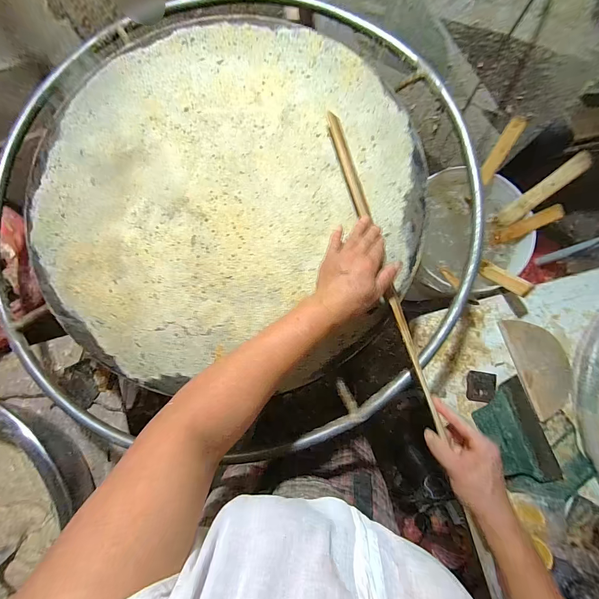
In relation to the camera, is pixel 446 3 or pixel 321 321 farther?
pixel 446 3

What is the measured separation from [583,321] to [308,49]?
78.0cm

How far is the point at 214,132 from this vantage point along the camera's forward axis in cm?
49.3

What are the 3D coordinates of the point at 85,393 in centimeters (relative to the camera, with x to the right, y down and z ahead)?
(-45.7, 20.0, 63.4)

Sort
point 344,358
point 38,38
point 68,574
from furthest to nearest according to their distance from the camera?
point 38,38 > point 344,358 > point 68,574

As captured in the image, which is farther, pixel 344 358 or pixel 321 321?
pixel 344 358

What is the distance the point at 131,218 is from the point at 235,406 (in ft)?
1.18

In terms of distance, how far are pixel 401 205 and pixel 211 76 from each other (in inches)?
15.24

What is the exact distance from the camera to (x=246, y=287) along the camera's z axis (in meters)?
0.46

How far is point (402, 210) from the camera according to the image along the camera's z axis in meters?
0.48

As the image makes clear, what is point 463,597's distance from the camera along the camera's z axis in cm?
23.0

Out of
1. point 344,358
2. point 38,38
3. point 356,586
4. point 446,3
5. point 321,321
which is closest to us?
point 356,586

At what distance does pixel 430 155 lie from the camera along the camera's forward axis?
886 mm

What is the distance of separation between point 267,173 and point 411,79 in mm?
309

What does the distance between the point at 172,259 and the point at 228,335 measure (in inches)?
5.82

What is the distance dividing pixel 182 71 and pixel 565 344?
0.92 metres

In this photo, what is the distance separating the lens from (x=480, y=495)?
36.0 cm

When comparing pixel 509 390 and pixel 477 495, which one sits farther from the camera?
pixel 509 390

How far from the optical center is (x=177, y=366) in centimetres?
45.2

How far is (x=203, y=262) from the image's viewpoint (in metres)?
0.46

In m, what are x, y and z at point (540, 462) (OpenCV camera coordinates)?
(0.478, 0.321, 0.611)

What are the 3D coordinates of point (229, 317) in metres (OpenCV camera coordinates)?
(-0.107, 0.027, 0.456)

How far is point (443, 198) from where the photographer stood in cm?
73.1
